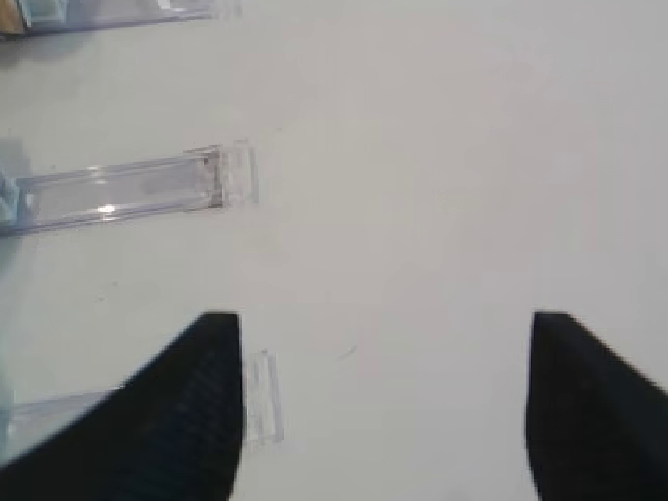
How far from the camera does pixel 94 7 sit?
1.448ft

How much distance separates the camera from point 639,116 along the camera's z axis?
391 millimetres

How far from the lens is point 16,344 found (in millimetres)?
318

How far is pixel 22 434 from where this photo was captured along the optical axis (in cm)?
29.8

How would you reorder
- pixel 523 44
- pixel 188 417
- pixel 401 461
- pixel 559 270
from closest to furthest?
pixel 188 417 → pixel 401 461 → pixel 559 270 → pixel 523 44

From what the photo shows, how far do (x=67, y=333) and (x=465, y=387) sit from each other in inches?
6.36

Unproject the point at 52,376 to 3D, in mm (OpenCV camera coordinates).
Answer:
(-109, 49, 310)

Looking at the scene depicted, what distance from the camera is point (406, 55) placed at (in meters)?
0.419

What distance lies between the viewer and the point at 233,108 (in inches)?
15.53

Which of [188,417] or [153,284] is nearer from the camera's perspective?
[188,417]

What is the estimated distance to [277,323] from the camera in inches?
12.62

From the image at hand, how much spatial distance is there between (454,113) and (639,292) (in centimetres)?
13.2

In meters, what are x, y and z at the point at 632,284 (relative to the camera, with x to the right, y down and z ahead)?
(0.133, 0.015, 0.332)

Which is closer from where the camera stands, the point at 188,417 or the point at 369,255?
the point at 188,417

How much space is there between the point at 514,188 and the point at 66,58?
0.810 feet

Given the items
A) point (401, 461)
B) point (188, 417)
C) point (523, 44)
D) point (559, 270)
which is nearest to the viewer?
point (188, 417)

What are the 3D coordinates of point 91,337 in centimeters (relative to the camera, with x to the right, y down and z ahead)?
(-9.7, 3.5, 31.9)

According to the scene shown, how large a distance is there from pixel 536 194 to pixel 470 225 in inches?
1.53

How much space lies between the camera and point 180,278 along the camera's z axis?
1.097 ft

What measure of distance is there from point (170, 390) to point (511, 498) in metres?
0.219

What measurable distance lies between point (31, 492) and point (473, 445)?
238mm

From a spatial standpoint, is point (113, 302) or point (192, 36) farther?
point (192, 36)

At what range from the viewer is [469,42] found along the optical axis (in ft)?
1.392
